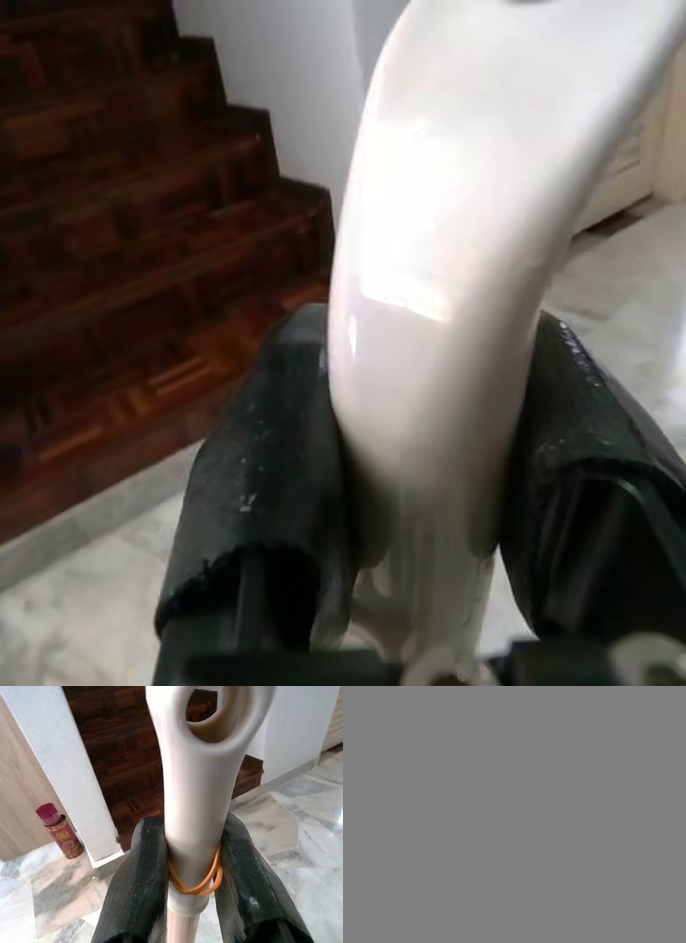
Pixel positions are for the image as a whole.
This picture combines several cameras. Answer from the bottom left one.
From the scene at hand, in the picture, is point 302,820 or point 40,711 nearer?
point 40,711

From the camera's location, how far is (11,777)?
100.4 cm

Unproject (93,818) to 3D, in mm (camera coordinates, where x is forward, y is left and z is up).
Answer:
(872, 317, -13)

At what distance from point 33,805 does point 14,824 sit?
5.75 inches

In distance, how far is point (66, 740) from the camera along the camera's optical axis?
691mm

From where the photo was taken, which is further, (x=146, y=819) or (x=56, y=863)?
(x=56, y=863)

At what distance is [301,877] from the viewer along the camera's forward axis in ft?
2.942

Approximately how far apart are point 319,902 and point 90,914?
902mm

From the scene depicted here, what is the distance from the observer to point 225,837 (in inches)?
3.05

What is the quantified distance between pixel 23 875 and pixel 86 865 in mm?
338

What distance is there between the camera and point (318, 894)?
841 mm

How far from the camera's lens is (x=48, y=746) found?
2.212ft

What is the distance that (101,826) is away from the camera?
2.968ft

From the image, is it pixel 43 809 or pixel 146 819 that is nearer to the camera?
pixel 146 819

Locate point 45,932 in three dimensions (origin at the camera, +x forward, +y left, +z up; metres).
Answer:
(0.868, 0.506, -0.469)

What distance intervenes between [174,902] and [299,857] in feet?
3.461

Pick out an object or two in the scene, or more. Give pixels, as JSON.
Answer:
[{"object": "cream broom handle", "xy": [201, 766]}, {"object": "orange rubber band", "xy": [191, 890]}]

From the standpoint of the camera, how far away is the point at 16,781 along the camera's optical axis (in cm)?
102.4
